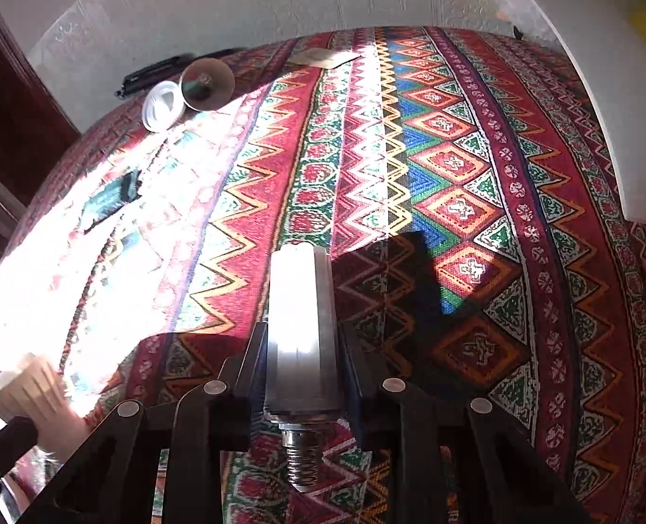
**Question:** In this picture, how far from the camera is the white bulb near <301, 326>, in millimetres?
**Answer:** 94 mm

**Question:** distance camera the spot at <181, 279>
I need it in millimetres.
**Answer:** 171 mm

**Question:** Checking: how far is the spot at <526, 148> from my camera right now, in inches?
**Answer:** 6.9 in

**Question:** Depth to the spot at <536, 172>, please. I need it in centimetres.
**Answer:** 16.3 cm

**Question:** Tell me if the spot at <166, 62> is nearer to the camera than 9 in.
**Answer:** no

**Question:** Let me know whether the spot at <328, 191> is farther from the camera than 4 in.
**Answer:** yes

